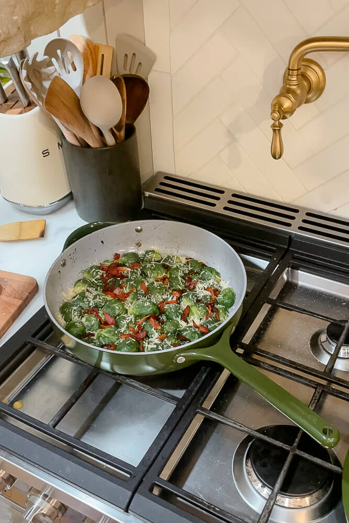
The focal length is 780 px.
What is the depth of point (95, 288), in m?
1.26
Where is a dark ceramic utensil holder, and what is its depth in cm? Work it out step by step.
Pixel: (105, 179)
Edge pixels: (101, 148), (111, 221)
Apparent size = √((111 − 101)² + (221 − 148)²) = 74 px
Physical size ≈ 12.9 cm
Distance = focal length × physical size ÷ apparent size = 780 × 12.9 ÷ 74 = 136.0 cm
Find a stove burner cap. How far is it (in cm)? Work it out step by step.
Pixel: (299, 467)
Edge pixels: (252, 442), (327, 484)
Apparent size = √((327 − 252)² + (484 − 442)²) = 86 px
Physical size ≈ 11.5 cm
Distance = focal length × physical size ÷ apparent size = 780 × 11.5 ÷ 86 = 104.3 cm
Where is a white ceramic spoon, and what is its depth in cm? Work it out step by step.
Pixel: (101, 104)
Edge pixels: (94, 76), (112, 145)
Apparent size = √((112 − 94)² + (145 − 76)²) = 71 px
Physical size ≈ 11.3 cm
Distance = focal length × physical size ÷ apparent size = 780 × 11.3 ÷ 71 = 124.1 cm
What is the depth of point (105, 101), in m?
1.24
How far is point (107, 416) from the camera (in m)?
1.15
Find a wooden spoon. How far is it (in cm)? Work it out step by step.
Pixel: (70, 111)
Edge pixels: (49, 84), (97, 146)
Apparent size = √((97 − 49)² + (146 − 84)²) = 78 px
Physical size ≈ 12.4 cm
Distance = focal length × physical size ÷ apparent size = 780 × 12.4 ÷ 78 = 124.0 cm
